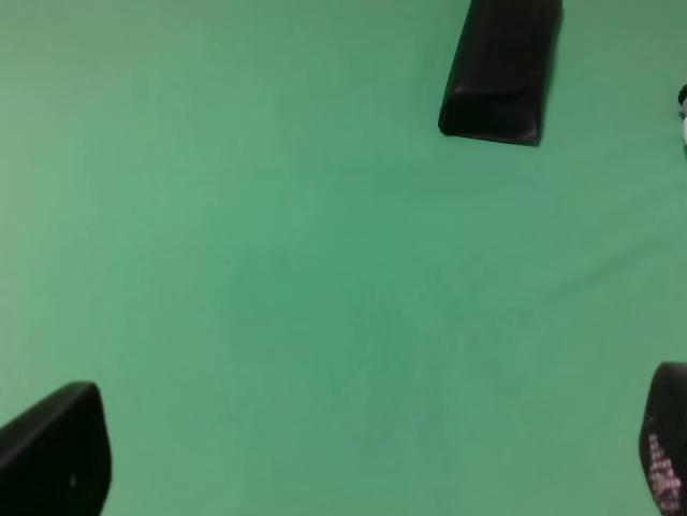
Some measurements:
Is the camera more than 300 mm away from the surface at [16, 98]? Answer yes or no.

Yes.

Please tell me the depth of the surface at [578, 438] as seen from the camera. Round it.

34 cm.

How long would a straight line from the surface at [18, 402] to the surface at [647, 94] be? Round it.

42 cm.

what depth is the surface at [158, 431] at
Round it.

33 cm.

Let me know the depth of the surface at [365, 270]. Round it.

37 cm.

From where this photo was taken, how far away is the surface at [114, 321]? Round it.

35 cm.

